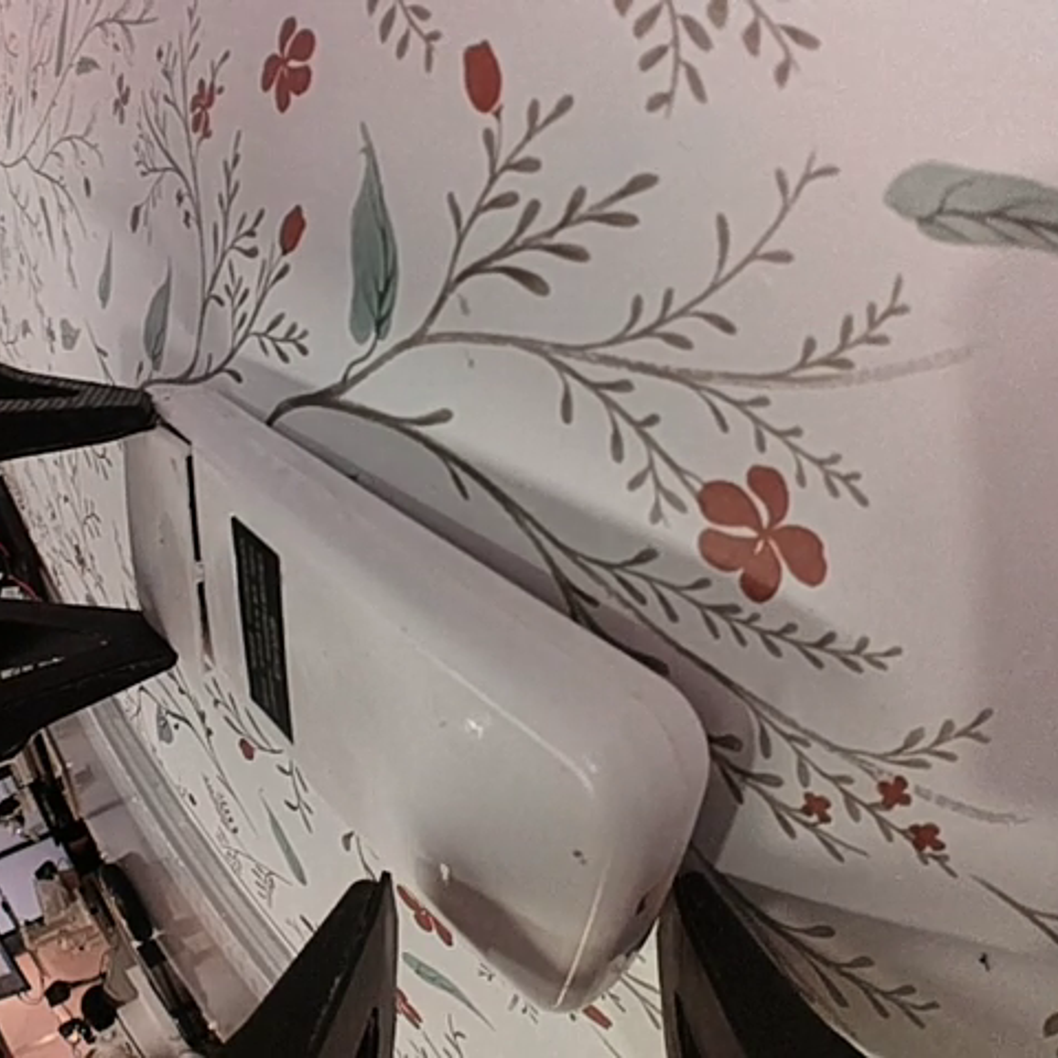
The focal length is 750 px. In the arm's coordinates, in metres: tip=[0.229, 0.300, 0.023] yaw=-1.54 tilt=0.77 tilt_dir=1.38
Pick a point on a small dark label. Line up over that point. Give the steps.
Small dark label: at (256, 563)
Where the gripper would land: (526, 912)
Error right in the picture: about -0.049 m
Error up in the picture: about 0.042 m
Picture right, in the arm's axes = (cos(yaw), sin(yaw)) = (cos(-1.54), sin(-1.54)) = (0.031, -1.000)
Picture up, in the arm's axes = (-sin(yaw), cos(yaw)) = (1.000, 0.031)
Move = error right * picture right + error up * picture up = -0.049 * (0.031, -1.000) + 0.042 * (1.000, 0.031) = (0.040, 0.050) m
New position = tip + move = (0.229, 0.300) + (0.040, 0.050) = (0.269, 0.350) m
Distance to move = sqrt(0.040^2 + 0.050^2) = 0.064 m
Lined up to begin with (within 0.02 m)? 0.064 >= 0.02, so no
